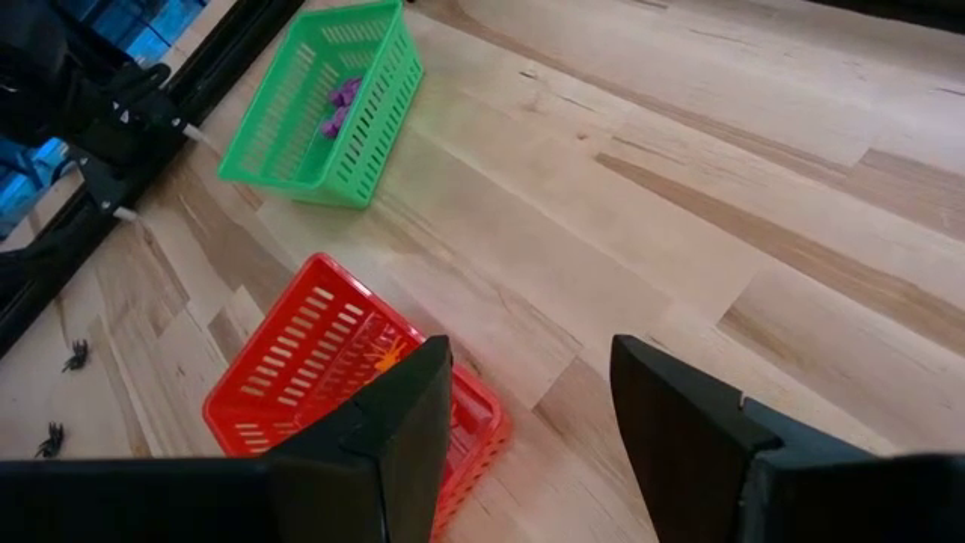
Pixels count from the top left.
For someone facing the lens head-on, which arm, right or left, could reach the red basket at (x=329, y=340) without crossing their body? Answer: right
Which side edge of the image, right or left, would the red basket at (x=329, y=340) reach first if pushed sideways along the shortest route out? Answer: left
